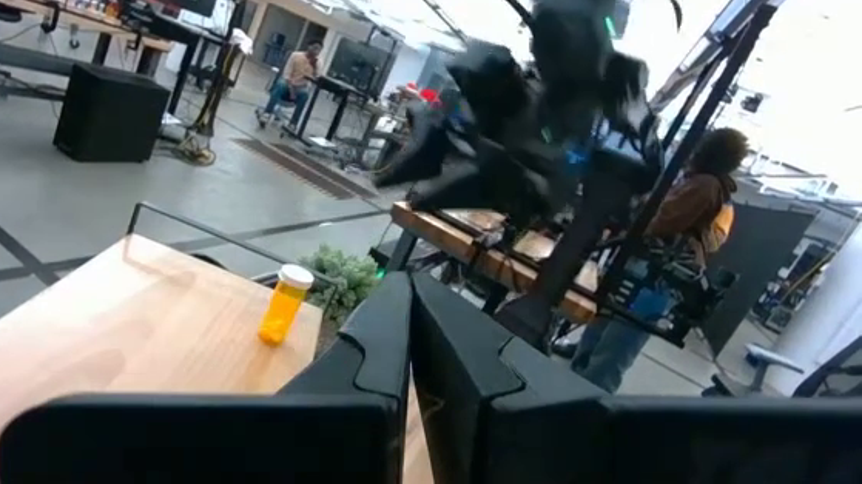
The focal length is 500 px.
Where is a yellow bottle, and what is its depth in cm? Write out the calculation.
Pixel: (295, 284)
Opposite edges: (272, 345), (299, 267)
Size in pixels = √((299 - 272)² + (345 - 267)²) = 83 px
Real size ≈ 6.9 cm
Distance = focal length · real size / size in pixels = 500 · 6.9 / 83 = 41.6 cm
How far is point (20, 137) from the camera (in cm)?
303.2
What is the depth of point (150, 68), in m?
3.721
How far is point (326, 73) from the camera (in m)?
5.429
